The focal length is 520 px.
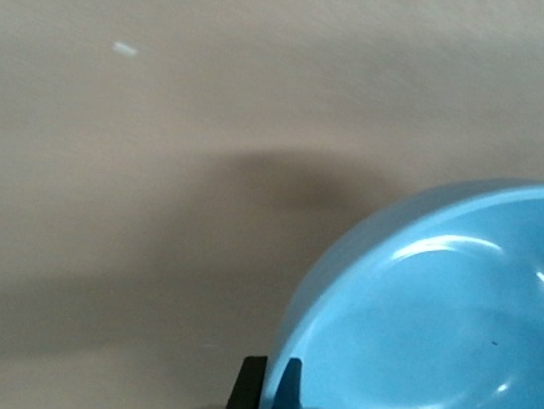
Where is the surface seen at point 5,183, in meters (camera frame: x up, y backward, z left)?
(0.007, -0.184, 0.092)

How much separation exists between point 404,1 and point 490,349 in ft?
0.44

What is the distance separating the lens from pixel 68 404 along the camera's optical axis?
0.21 meters

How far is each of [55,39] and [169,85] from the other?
0.04 m

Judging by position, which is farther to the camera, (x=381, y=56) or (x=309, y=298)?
(x=381, y=56)

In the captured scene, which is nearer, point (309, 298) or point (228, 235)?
point (309, 298)

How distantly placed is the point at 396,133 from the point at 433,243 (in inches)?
1.92

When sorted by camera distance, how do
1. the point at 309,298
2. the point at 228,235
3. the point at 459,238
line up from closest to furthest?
the point at 309,298 < the point at 459,238 < the point at 228,235

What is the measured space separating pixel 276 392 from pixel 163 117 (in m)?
0.10

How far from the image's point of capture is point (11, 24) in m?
0.17

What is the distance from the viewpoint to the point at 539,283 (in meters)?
0.18

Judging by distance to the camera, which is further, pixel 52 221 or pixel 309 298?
pixel 52 221

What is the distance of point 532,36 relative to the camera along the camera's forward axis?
20.0 cm

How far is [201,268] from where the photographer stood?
206 mm

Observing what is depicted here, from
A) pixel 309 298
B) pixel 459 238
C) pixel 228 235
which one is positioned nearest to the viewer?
pixel 309 298

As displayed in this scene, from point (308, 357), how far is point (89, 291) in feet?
0.29

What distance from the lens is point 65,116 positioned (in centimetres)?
18.0

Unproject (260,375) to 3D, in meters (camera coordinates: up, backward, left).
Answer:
(-0.049, -0.147, 0.003)

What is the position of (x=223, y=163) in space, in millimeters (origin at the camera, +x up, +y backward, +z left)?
(15, -195, 18)

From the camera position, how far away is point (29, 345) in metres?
0.20

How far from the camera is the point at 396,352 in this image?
0.19 m

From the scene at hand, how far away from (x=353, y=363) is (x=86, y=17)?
150 millimetres

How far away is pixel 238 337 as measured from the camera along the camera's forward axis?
8.62 inches
